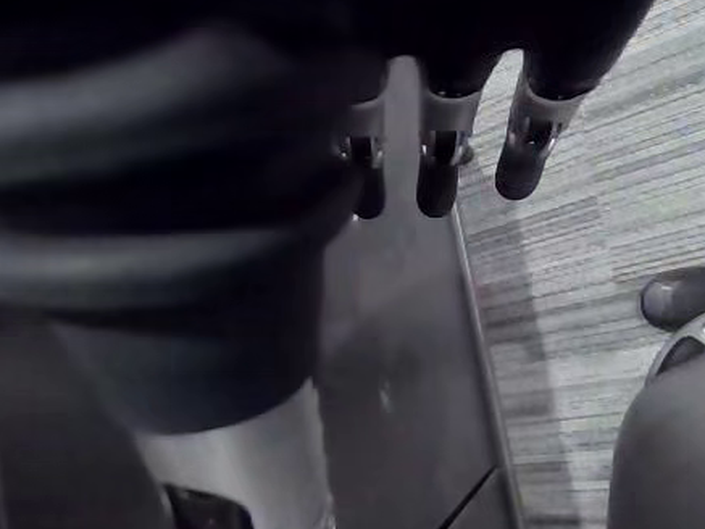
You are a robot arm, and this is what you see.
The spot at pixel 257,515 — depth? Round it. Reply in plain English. Depth: 3 inches.
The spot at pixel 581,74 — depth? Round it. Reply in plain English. Depth: 4 inches.
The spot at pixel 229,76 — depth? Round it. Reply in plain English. Depth: 2 inches.
